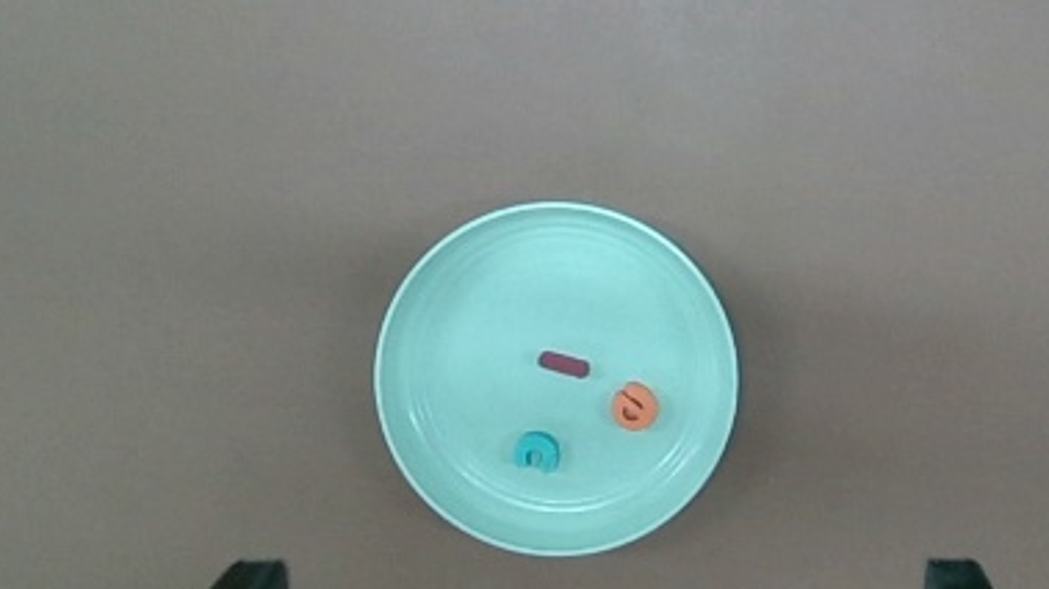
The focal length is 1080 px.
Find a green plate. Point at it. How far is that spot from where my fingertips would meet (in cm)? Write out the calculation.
Where the fingertips would meet: at (610, 583), depth ≈ 16.4 cm
Green plate: at (568, 277), depth ≈ 59.9 cm
Forward = object depth - fingertip depth = 59.9 - 16.4 = 43.5 cm
Right of the fingertips ≈ -5.1 cm
Down from the fingertips ≈ -0.7 cm
Distance = sqrt(forward^2 + right^2 + down^2) = sqrt(43.5^2 + (-5.1)^2 + (-0.7)^2) = 43.8 cm
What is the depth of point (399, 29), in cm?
59.2
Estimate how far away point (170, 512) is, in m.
0.61
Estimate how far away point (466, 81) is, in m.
0.59
